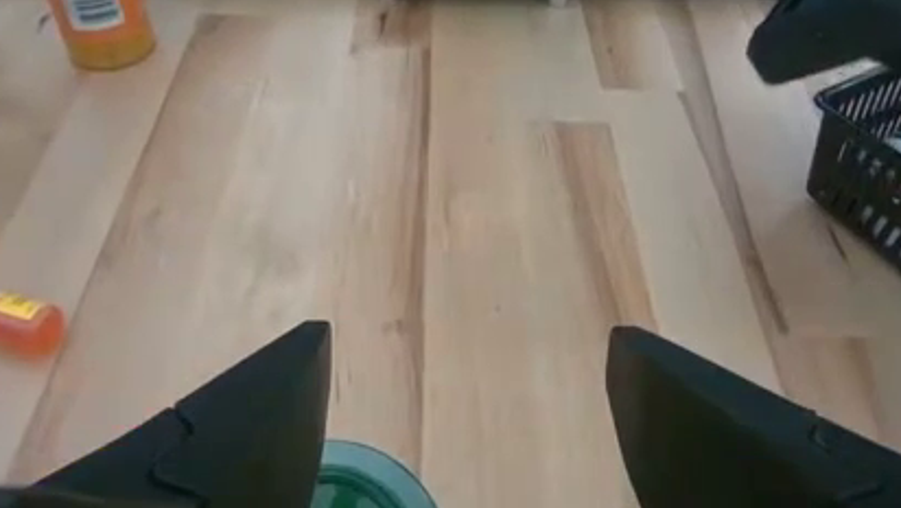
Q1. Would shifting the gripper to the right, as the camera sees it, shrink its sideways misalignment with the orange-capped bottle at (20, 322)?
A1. no

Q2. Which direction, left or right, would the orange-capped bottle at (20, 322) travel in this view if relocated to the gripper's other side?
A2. right

